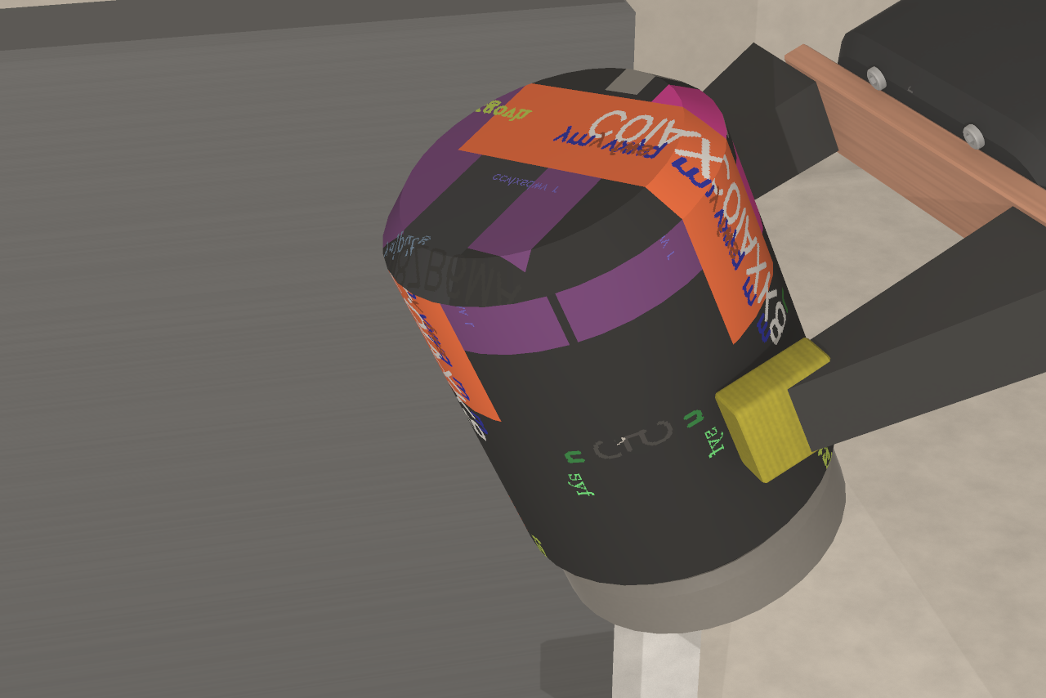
**Of the two, the surface at (x=191, y=401) and the jar at (x=614, y=341), which is closest to the camera? Return JSON.**
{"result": "jar at (x=614, y=341)"}

**Of the two, the surface at (x=167, y=655) and the surface at (x=686, y=104), which is closest to the camera? Return JSON.**
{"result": "surface at (x=686, y=104)"}

**Of the two, the surface at (x=129, y=112) and the surface at (x=656, y=348), which is closest to the camera? Return JSON.**
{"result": "surface at (x=656, y=348)"}

**Of the two, the surface at (x=917, y=65) and the surface at (x=918, y=645), which is closest to the camera? Return JSON.**
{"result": "surface at (x=917, y=65)"}

**Please determine how far apart the jar at (x=614, y=341) and the surface at (x=918, y=645) are. I need it in mm. Return JSON.**
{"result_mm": 1914}

**From the surface at (x=129, y=112), how far is the surface at (x=656, y=348)? I need it in mm. Return JSON.**
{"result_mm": 586}

